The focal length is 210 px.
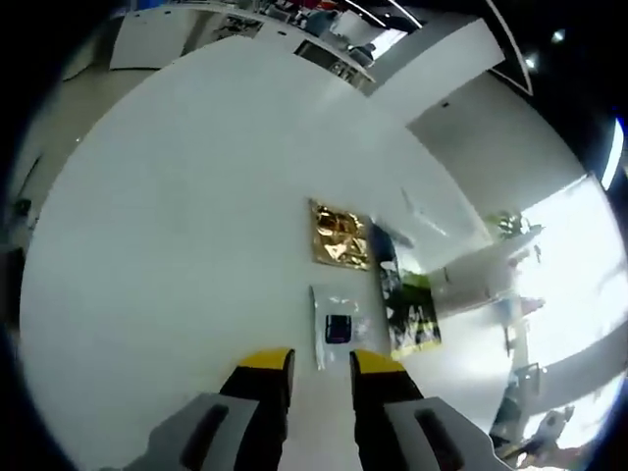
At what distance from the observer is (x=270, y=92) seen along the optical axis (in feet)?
0.766

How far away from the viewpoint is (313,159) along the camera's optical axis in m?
0.219

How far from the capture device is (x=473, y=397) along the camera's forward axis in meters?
0.262

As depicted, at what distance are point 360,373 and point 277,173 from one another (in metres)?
0.172

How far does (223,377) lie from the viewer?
9.4 cm

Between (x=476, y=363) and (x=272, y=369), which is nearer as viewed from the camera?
(x=272, y=369)

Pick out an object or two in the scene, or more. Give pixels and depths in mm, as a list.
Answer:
- gold packet (340, 235): 189 mm
- skincare packets (404, 302): 203 mm

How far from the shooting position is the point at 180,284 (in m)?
0.099

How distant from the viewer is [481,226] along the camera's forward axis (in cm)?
110.1

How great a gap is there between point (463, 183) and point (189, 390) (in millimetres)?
2892

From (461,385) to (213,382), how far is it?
14.32 inches

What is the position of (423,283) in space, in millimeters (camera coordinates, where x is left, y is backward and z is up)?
(-129, -245, -35)

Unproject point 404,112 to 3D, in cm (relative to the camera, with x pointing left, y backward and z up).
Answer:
(-99.2, -195.2, 176.1)

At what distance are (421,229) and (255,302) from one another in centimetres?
30.3

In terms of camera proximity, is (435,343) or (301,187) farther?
(435,343)

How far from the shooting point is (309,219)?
17.9cm

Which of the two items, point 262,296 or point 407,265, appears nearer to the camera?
point 262,296

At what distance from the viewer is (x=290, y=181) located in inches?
7.23
